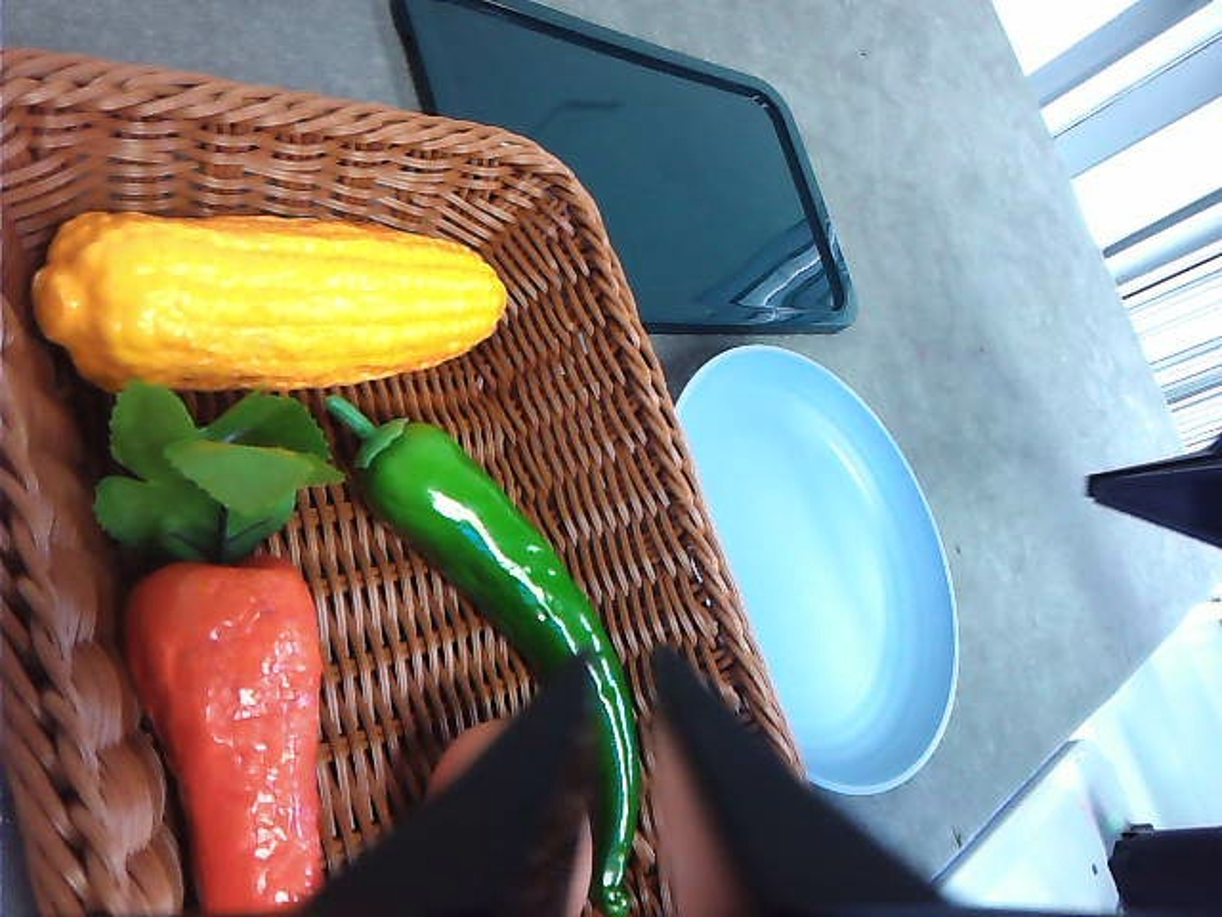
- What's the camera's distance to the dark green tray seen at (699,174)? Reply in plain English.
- Maybe 46.6 cm.
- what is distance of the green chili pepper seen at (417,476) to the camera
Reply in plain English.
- 24.6 cm or so.
